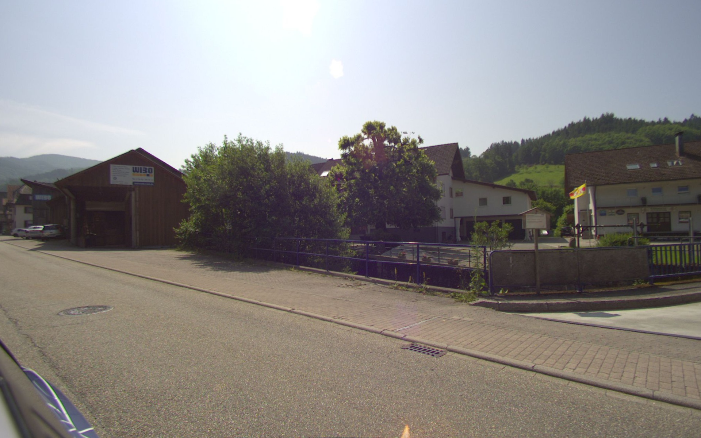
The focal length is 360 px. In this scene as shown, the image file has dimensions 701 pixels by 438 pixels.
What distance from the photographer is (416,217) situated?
30661 mm

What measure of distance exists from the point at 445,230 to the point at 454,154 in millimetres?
9115

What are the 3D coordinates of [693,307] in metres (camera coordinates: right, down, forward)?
(6.53, 1.64, 6.82)

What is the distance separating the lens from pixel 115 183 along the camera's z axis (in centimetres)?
2861

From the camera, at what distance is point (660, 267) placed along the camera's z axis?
846cm

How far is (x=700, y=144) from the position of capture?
42.9 m

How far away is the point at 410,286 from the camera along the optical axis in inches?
880

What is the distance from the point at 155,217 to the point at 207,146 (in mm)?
11193

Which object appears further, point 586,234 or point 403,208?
point 586,234

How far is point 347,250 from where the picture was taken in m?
18.2

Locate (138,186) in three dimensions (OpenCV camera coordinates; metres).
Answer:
(-16.68, -2.46, 29.44)

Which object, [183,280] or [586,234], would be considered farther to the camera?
[586,234]

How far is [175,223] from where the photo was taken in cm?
3088

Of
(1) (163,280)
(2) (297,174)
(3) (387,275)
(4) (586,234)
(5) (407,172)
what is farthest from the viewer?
(4) (586,234)

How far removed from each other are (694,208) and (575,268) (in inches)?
1797

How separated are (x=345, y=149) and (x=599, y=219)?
107 ft

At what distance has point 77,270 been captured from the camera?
1316 centimetres

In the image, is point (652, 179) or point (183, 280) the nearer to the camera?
point (183, 280)

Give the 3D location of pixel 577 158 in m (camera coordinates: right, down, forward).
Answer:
(30.96, -7.63, 48.59)

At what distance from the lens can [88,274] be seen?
11908 millimetres

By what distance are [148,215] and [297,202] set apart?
64.0ft

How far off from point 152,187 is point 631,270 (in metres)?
31.4

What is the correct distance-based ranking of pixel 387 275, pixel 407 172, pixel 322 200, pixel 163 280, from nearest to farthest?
1. pixel 163 280
2. pixel 322 200
3. pixel 387 275
4. pixel 407 172
